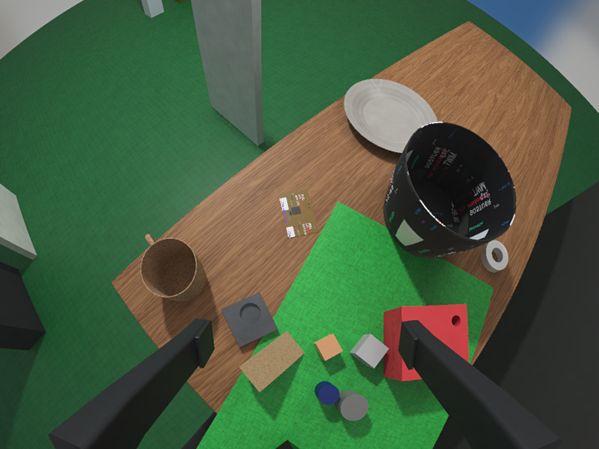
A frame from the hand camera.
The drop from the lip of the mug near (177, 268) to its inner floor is 77 mm.
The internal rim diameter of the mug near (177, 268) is 87 mm.
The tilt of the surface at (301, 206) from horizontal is 0 degrees.
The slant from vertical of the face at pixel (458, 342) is 90 degrees.
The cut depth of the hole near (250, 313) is 6 mm.
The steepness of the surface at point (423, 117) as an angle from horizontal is 24 degrees.
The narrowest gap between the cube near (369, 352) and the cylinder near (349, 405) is 46 mm.
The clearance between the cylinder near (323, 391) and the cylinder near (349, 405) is 6 mm.
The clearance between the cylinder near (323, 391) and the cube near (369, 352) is 58 mm.
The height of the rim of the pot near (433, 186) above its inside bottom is 157 mm.
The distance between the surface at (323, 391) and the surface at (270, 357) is 92 mm.
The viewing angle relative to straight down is 22 degrees.
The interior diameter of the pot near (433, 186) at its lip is 207 mm.
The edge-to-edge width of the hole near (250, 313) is 34 mm.
